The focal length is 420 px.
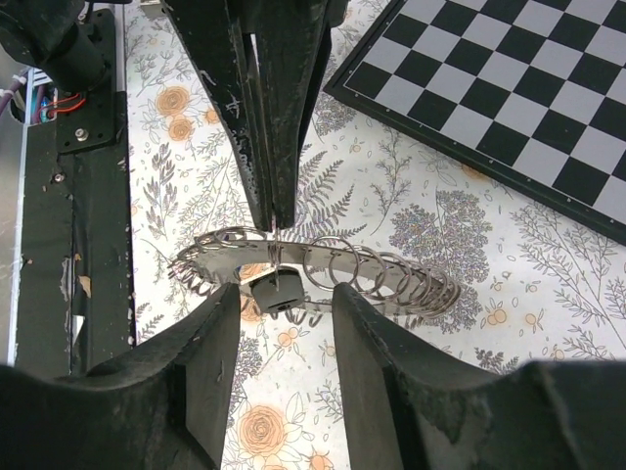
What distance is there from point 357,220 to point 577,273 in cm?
19.2

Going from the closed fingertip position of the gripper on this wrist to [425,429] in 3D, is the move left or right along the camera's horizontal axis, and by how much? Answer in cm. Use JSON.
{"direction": "right", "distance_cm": 2.4}

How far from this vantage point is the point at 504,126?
400 millimetres

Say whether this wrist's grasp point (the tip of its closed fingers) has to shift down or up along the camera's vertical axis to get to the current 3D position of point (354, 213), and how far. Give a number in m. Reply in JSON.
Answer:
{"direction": "up", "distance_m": 0.040}

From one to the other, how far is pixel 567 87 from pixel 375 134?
18.0 cm

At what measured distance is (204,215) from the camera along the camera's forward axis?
42.1cm

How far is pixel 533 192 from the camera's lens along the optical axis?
37.8 cm

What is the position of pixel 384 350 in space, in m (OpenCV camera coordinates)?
(0.015, 0.023, 0.087)

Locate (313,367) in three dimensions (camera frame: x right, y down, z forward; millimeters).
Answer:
(0, 115, 365)

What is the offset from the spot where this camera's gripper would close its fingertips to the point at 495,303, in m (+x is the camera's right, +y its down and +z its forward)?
(0.165, 0.038, 0.220)

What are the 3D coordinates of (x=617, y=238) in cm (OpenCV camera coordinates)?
(25.0, 0.3, 36.1)

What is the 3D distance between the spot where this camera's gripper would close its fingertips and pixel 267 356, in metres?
0.241

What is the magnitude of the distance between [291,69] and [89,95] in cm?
45.2

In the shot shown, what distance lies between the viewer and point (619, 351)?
34.9 centimetres

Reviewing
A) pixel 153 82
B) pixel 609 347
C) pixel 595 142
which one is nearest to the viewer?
pixel 609 347

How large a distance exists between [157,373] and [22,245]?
454mm

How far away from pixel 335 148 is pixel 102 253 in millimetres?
260

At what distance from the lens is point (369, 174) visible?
16.52 inches

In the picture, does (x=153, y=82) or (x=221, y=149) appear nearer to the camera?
(x=221, y=149)

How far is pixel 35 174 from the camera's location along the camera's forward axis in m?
0.454

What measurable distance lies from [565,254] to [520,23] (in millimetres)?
234

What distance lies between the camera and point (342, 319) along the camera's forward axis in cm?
12.4

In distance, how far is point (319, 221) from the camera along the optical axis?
0.408m

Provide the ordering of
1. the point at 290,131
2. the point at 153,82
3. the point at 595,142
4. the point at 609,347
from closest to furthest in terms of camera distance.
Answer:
the point at 290,131
the point at 609,347
the point at 595,142
the point at 153,82

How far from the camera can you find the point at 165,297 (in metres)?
0.398

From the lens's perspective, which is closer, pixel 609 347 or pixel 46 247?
pixel 609 347
